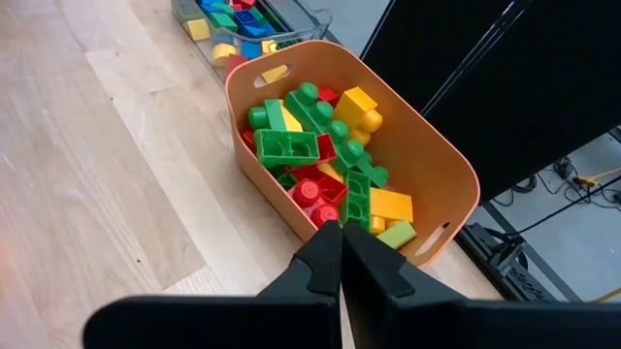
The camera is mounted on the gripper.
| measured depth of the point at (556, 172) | 201.2 centimeters |
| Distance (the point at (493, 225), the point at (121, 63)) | 173.6 centimeters |
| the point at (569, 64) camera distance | 107.3 centimeters |
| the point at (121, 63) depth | 44.1 centimeters |
